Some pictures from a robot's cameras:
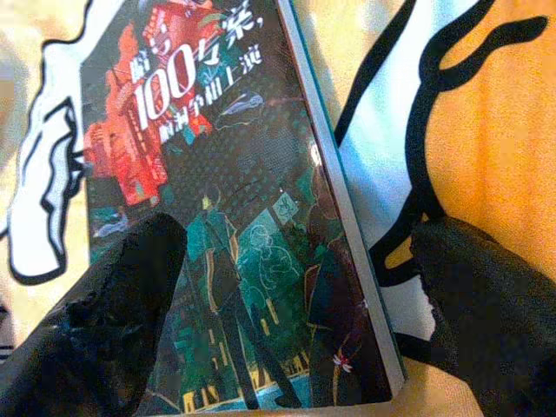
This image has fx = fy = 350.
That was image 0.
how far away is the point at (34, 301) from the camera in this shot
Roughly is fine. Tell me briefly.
About 21 centimetres from the camera.
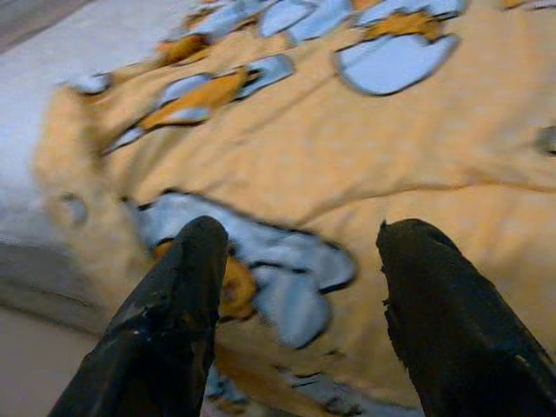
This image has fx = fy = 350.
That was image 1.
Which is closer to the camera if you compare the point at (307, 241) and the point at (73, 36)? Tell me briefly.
The point at (307, 241), it seems.
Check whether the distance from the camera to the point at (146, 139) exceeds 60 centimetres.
nope
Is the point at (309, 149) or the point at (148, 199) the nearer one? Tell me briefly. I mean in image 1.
The point at (309, 149) is nearer the lens.
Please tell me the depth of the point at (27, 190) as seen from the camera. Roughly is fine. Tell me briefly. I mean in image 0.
It's 25 centimetres away.
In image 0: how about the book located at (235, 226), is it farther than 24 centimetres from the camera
nope
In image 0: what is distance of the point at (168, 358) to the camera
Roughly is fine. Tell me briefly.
13 centimetres from the camera.
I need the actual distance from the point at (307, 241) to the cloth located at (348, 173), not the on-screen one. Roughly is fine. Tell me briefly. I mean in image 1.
Just about 7 centimetres.
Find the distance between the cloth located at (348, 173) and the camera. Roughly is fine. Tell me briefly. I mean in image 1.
The camera is 31 centimetres from the cloth located at (348, 173).
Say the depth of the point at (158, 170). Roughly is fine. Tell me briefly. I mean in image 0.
Depth: 16 centimetres.
